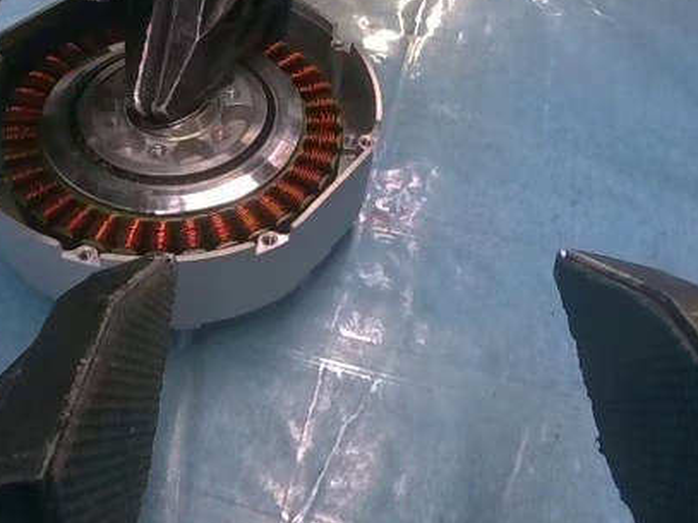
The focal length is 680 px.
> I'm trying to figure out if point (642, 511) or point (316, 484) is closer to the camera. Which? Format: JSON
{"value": "point (642, 511)"}
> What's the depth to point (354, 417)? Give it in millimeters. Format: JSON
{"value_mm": 138}
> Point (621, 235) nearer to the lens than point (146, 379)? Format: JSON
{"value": false}
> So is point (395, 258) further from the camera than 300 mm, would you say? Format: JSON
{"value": false}
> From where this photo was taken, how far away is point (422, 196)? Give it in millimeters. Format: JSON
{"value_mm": 174}
